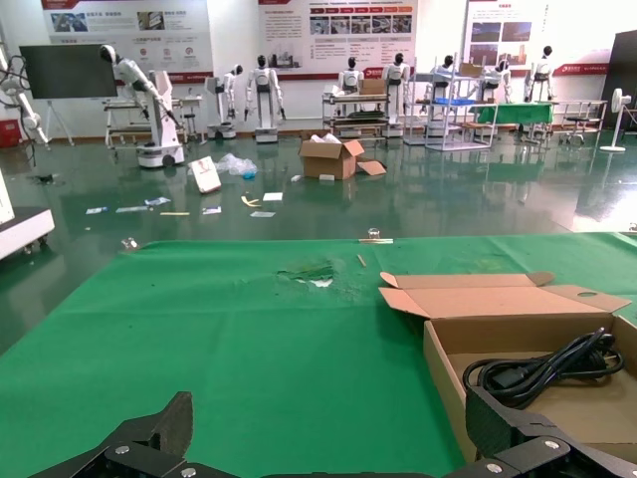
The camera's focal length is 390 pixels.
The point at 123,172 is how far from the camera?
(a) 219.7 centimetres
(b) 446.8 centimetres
b
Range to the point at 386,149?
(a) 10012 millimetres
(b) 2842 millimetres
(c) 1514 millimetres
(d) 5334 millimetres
d
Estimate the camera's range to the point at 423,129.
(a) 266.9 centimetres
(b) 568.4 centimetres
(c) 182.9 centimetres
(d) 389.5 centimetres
b
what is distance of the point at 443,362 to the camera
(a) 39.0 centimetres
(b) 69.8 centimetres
a
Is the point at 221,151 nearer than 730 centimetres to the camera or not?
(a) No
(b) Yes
b
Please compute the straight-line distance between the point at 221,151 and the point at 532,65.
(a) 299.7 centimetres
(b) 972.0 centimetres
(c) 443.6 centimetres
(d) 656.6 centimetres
c
